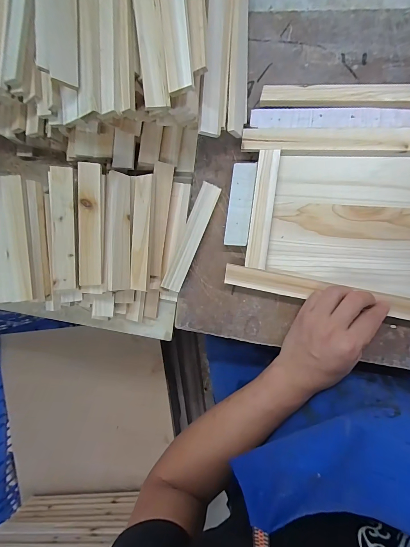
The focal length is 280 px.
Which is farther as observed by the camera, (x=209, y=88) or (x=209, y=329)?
(x=209, y=329)

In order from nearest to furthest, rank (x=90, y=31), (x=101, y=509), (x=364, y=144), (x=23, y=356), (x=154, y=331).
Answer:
(x=90, y=31) < (x=364, y=144) < (x=154, y=331) < (x=101, y=509) < (x=23, y=356)

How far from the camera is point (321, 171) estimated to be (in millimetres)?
363

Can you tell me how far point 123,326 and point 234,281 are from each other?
19.0cm

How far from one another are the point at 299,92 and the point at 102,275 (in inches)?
13.79

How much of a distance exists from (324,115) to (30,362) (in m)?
1.050

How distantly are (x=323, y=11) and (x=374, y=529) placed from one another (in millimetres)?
554

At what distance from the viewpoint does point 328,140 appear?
0.356m

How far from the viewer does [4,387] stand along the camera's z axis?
85.4 cm

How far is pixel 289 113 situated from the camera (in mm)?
362

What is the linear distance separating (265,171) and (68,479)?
4.060ft

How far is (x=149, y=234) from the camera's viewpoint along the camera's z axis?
377 mm

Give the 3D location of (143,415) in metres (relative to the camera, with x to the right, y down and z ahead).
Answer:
(-0.252, 0.580, 1.134)

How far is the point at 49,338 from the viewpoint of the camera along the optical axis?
966mm

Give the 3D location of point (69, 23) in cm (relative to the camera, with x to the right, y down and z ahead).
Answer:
(-14.8, -27.3, 30.4)

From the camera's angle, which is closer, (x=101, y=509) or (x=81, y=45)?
(x=81, y=45)

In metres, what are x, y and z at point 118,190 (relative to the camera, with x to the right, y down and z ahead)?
(-0.115, -0.110, 0.370)

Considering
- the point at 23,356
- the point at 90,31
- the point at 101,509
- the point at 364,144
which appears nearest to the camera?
the point at 90,31

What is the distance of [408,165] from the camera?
34.7 centimetres

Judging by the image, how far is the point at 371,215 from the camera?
0.353 m

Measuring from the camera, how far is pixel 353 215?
14.06 inches

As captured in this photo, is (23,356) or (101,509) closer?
(101,509)

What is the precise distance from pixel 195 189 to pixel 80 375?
0.998 meters
